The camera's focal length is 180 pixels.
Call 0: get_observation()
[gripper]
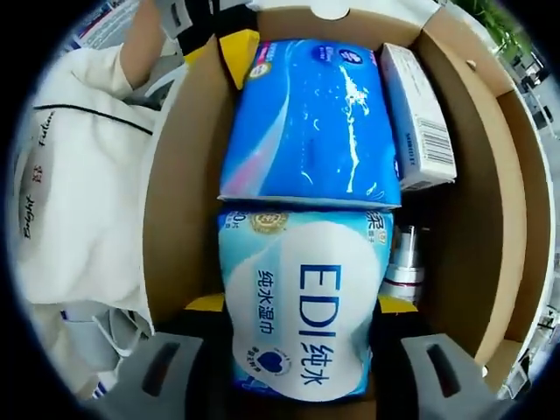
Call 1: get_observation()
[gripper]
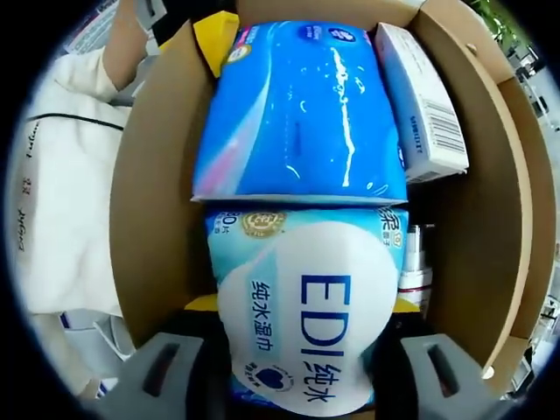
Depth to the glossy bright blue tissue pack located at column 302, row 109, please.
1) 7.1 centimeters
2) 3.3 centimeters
1)
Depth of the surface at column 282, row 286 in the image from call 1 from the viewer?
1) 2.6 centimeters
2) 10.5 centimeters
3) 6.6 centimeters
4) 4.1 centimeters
3)
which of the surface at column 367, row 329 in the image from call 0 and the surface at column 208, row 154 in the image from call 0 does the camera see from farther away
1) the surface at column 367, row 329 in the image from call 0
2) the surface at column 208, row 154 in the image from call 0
2)
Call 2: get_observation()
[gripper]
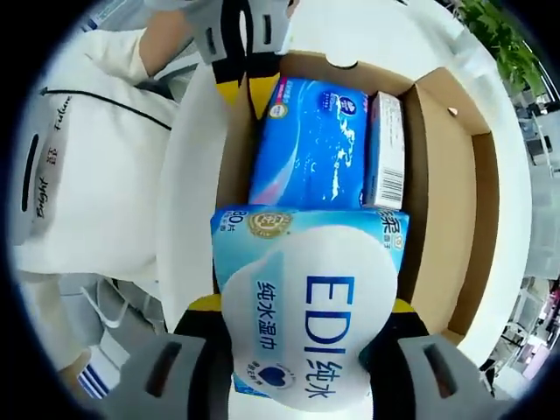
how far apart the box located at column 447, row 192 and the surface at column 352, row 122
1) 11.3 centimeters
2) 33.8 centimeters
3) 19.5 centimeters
1)
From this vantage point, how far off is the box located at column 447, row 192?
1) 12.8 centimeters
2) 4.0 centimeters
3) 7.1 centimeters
1)
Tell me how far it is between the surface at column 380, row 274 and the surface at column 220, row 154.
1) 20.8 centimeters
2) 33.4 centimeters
1)
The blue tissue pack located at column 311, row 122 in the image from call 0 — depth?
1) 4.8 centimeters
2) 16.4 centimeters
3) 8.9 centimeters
3)
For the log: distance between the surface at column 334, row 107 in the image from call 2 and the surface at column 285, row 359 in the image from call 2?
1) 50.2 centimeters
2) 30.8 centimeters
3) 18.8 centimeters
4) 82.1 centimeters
3)
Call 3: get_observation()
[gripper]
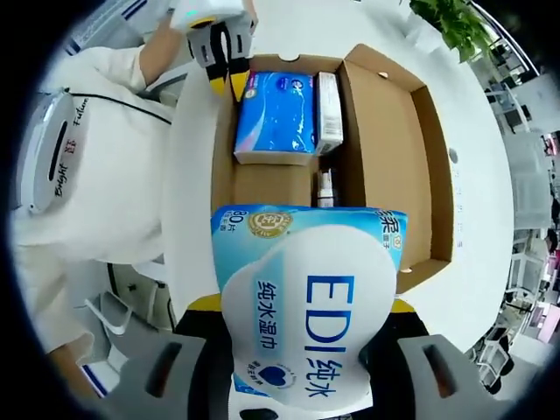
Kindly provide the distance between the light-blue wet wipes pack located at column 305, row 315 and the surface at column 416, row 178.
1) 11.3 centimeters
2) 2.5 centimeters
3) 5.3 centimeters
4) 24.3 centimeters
4)
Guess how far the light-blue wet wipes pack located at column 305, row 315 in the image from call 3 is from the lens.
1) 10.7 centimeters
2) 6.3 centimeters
2)
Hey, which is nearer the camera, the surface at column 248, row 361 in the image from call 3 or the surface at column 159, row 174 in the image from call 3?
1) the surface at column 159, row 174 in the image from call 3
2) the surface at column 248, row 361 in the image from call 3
2)
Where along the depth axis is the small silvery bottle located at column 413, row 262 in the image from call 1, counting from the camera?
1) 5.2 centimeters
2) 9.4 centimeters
2)
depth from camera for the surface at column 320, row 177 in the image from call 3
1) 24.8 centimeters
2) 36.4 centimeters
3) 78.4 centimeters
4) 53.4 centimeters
1)
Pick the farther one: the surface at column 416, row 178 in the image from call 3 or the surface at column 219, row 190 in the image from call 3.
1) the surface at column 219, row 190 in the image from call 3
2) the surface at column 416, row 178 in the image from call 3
2)
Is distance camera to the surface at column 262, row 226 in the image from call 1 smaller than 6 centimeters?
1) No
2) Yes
1)
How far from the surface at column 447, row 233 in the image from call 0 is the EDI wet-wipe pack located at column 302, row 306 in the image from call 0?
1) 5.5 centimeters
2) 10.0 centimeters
2)
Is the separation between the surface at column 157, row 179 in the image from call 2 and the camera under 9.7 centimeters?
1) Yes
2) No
2)
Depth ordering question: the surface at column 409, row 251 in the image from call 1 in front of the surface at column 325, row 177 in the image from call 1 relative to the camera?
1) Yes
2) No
2)
